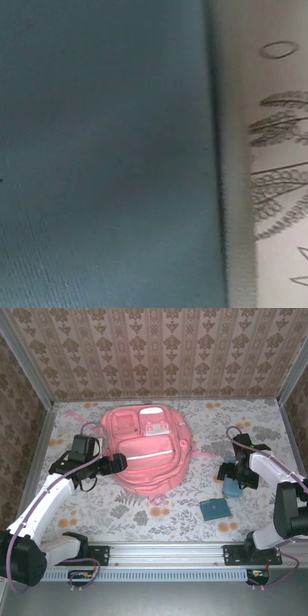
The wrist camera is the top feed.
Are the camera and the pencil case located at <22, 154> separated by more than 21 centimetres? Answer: Nope.
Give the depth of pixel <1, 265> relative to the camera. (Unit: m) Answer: ~0.090 metres.
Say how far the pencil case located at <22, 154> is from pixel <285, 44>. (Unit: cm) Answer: ~6.6 centimetres.
